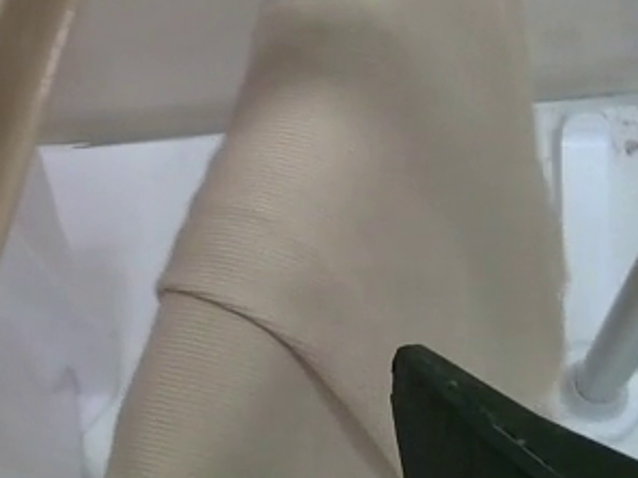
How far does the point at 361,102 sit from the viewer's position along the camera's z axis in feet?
0.638

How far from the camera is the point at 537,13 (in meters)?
0.546

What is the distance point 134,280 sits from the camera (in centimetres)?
57.7

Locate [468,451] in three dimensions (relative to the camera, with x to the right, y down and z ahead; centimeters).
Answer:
(1.8, 2.7, 11.0)

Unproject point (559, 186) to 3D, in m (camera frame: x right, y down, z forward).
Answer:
(0.152, -0.034, 0.577)

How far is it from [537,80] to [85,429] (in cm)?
38.4

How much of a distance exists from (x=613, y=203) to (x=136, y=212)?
0.315 metres

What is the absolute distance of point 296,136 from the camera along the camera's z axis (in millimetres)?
185

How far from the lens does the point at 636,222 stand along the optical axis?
22.44 inches

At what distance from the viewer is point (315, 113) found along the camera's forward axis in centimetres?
18.8

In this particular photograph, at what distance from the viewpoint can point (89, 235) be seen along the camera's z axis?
1.946 ft

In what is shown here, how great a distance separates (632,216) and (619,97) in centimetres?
9.6

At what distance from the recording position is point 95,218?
59.9cm

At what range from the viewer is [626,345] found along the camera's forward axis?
1.305 feet

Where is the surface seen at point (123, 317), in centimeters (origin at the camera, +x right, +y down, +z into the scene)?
(-13.3, 5.4, 56.8)

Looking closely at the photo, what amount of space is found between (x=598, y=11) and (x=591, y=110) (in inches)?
3.35
